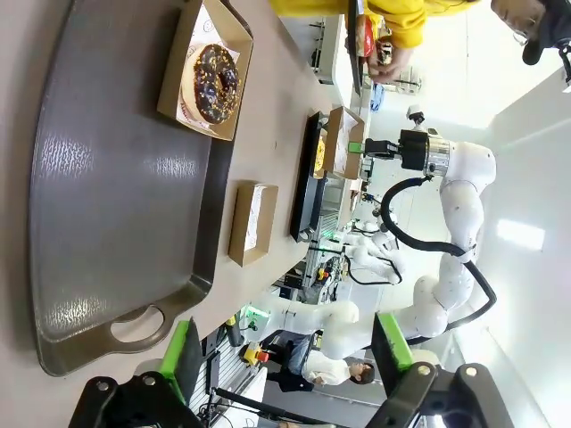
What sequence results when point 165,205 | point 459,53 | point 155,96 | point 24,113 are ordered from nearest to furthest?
point 24,113, point 155,96, point 165,205, point 459,53

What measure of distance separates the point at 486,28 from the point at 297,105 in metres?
4.38

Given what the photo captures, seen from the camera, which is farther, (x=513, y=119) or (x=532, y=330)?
(x=513, y=119)

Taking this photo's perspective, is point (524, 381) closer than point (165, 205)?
No

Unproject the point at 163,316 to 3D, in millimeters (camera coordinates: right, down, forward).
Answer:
(-145, 117, 357)

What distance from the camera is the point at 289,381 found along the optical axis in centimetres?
303.7

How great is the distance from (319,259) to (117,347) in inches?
98.33

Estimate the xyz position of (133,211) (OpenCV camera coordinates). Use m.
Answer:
(-0.151, -0.007, 0.298)

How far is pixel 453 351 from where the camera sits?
11.960 feet

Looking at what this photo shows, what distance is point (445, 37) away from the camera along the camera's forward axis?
379.6 cm

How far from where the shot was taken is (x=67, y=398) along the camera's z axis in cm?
23.0

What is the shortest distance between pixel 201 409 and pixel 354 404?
11.400 feet

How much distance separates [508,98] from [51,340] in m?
4.90

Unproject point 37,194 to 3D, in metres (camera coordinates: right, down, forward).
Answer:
(-0.182, -0.017, 0.188)

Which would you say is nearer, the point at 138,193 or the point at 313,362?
the point at 138,193

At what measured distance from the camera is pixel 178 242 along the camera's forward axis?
1.278 ft

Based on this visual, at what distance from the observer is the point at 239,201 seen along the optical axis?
537 millimetres

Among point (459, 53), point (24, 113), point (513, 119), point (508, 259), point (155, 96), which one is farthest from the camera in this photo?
point (459, 53)

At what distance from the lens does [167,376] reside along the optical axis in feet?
0.30

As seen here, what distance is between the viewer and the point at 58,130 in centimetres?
19.5

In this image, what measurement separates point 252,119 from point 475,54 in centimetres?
463.6

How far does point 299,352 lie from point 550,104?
3551mm

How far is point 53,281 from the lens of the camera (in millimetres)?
213
